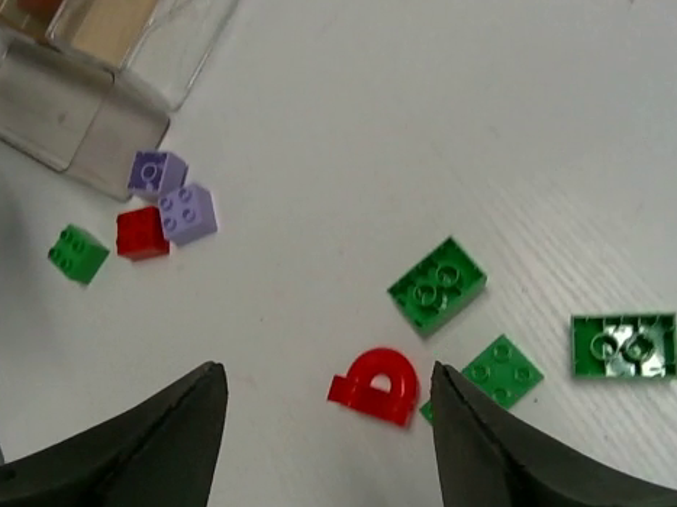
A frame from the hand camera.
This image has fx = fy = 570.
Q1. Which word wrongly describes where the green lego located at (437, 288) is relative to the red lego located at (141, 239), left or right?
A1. Left

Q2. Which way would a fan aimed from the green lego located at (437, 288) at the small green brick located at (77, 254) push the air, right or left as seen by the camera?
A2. Left

